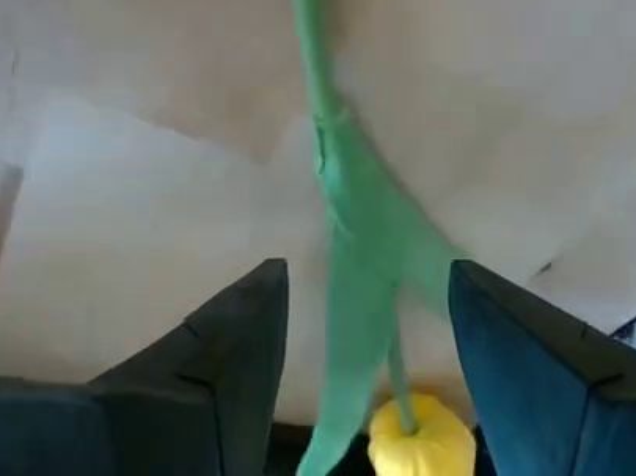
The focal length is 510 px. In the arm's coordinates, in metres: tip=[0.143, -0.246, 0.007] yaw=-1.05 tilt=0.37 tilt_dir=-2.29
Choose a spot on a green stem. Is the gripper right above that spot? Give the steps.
Green stem: pixel (357, 264)
Going straight down, the gripper lands at: (359, 221)
Error right in the picture ≈ 0.000 m
Error up in the picture ≈ -0.016 m
Picture right, in the arm's axes = (cos(yaw), sin(yaw)) = (cos(-1.05), sin(-1.05)) = (0.498, -0.867)
Picture up, in the arm's axes = (-sin(yaw), cos(yaw)) = (0.867, 0.498)
Move = error right * picture right + error up * picture up = 0.000 * (0.498, -0.867) + (-0.016) * (0.867, 0.498) = (-0.014, -0.008) m
Goal = tip + move = (0.143, -0.246) + (-0.014, -0.008) = (0.129, -0.254) m
Distance to move = sqrt((-0.014)^2 + (-0.008)^2) = 0.016 m
Lined up (within 0.02 m)? 0.016 < 0.02, so yes
